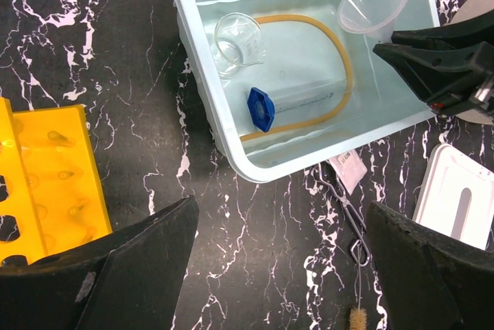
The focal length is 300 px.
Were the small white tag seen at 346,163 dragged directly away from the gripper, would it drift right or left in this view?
right
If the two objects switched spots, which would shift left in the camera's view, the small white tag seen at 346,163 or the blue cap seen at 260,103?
the small white tag
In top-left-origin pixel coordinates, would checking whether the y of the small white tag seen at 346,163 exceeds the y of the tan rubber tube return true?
yes
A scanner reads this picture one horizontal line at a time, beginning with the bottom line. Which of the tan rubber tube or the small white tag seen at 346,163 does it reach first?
the small white tag
